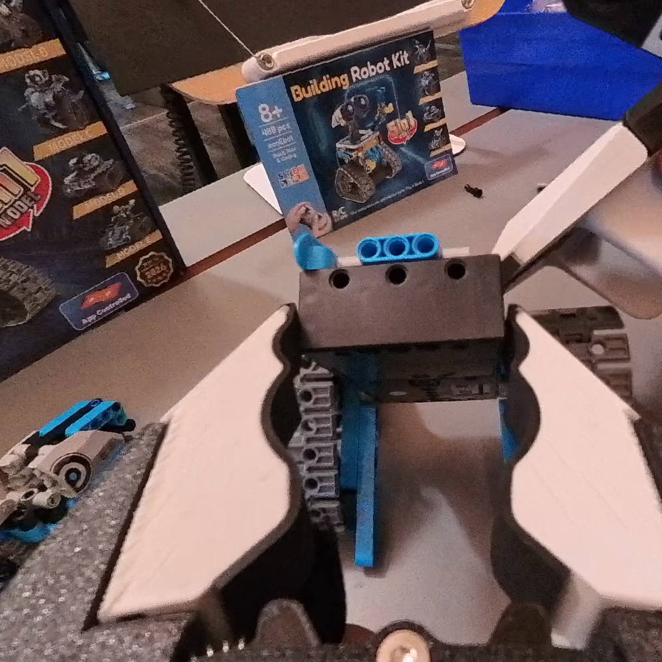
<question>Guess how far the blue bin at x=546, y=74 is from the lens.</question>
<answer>About 20.1 inches.</answer>
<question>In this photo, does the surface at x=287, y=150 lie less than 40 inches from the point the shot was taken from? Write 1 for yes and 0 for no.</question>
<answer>1</answer>
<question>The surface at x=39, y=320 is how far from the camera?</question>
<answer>About 15.2 inches.</answer>
